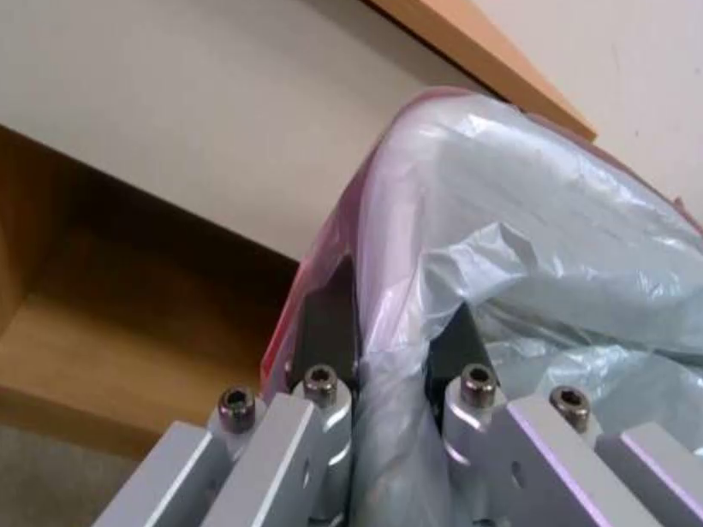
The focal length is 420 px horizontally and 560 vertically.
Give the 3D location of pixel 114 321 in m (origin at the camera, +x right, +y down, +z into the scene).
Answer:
(-0.275, 0.050, 0.472)

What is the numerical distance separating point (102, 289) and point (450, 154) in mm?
489

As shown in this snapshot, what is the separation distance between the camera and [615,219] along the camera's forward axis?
0.464 ft

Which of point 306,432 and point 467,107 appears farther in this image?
point 467,107

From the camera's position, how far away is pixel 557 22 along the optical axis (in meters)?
0.59

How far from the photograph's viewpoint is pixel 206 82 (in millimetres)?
257

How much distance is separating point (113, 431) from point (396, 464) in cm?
43.7

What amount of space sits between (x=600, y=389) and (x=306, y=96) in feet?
0.65

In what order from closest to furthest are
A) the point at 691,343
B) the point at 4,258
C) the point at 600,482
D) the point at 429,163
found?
the point at 600,482 → the point at 429,163 → the point at 691,343 → the point at 4,258

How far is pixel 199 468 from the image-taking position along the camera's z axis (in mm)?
77

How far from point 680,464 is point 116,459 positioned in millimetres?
516

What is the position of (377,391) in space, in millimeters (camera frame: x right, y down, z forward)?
(6, 24, 104)

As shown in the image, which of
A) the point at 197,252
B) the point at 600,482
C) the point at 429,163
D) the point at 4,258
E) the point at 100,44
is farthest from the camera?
the point at 197,252

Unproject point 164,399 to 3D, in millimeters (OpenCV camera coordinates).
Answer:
(-204, 112, 447)

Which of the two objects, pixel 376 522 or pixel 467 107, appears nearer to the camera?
pixel 376 522

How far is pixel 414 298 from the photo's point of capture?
113mm

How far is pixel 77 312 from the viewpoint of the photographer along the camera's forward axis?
0.45 meters

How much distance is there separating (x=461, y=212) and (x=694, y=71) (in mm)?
733

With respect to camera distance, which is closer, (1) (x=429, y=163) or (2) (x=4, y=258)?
(1) (x=429, y=163)

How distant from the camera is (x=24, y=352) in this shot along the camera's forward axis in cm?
40.3

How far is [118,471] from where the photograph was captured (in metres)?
0.45

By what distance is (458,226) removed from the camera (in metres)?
0.13
